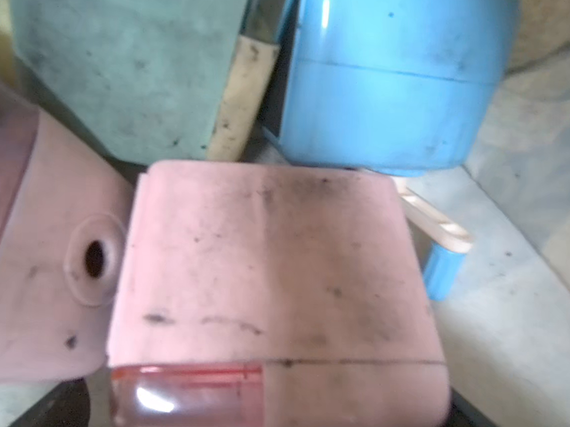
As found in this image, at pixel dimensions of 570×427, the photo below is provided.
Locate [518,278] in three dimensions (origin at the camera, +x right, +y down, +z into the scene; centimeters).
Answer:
(10.7, 2.8, 16.6)

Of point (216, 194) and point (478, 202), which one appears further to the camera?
point (478, 202)

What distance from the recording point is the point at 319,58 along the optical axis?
94mm

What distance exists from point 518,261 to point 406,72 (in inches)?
4.73

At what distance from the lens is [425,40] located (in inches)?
3.82

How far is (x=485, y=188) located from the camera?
188mm

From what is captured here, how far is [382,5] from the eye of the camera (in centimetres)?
9.1

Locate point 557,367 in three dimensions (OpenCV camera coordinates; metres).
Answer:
(0.112, 0.060, 0.150)

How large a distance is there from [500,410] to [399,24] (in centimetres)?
13.5

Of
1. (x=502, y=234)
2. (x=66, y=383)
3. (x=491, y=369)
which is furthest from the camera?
(x=502, y=234)

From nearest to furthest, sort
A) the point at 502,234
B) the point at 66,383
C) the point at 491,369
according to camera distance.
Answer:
the point at 66,383 → the point at 491,369 → the point at 502,234

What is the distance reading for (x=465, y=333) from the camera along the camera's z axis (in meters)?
0.147

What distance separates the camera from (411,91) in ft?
0.337

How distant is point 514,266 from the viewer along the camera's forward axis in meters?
0.169

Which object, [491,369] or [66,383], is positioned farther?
[491,369]

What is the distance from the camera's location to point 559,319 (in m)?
0.162

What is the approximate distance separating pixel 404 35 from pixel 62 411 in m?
0.127

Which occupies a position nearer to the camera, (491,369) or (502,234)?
(491,369)

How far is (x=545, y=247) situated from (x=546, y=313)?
34 mm

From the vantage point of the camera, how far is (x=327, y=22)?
0.090 meters

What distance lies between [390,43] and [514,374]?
0.131 metres

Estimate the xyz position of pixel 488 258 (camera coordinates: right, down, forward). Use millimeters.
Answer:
(95, 20, 168)

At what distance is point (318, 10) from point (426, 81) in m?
0.038
